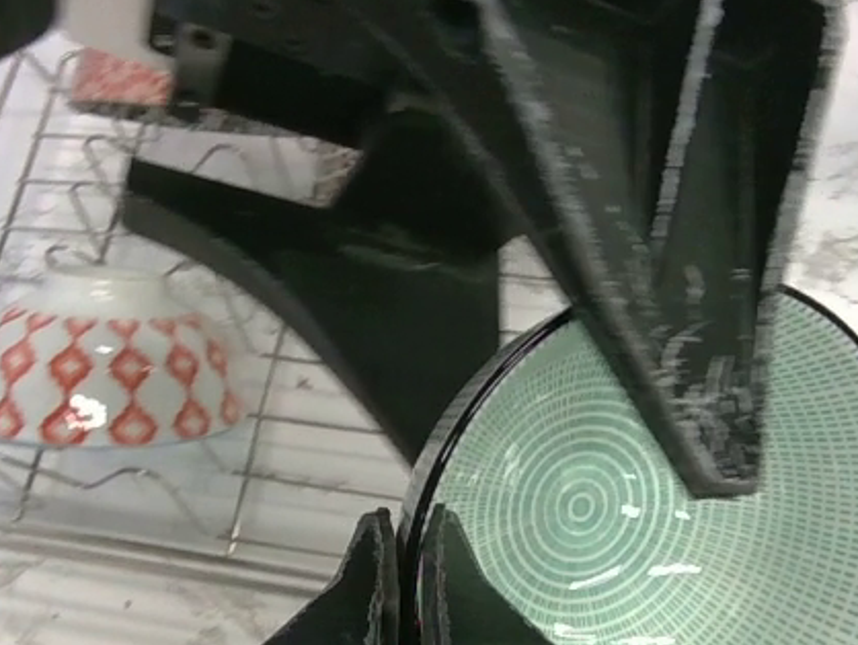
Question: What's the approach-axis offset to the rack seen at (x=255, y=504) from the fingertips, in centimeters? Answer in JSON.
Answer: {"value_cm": 14.5}

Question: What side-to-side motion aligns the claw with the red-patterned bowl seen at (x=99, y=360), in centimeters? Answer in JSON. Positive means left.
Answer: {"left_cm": 11.7}

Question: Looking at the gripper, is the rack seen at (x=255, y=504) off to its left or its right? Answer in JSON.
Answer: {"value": "left"}

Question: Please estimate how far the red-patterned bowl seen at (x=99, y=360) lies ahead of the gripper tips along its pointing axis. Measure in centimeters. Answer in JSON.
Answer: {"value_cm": 12.6}

